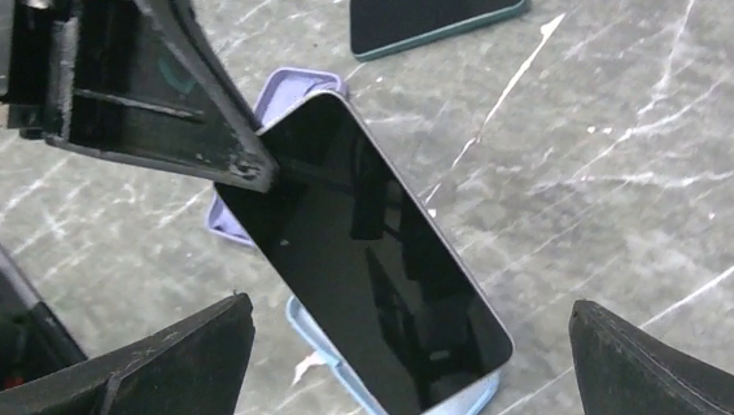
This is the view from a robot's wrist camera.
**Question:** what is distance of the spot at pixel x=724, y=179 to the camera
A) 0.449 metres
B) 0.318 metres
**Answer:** B

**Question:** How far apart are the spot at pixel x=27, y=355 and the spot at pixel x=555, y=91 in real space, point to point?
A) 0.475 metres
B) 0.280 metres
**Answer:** A

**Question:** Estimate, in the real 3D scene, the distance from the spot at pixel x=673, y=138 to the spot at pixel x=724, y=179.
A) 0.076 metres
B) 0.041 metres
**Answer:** B

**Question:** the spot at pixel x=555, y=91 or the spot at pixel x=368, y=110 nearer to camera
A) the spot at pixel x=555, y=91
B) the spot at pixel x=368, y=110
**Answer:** A

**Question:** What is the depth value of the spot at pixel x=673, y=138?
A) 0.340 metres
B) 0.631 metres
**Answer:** A

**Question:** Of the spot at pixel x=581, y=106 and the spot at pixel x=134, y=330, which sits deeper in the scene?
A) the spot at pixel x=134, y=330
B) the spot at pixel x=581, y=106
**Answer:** A

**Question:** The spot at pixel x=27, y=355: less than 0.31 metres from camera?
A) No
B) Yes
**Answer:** A

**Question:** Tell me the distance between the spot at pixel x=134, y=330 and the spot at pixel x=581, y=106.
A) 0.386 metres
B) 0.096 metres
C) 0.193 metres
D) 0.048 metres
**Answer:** A

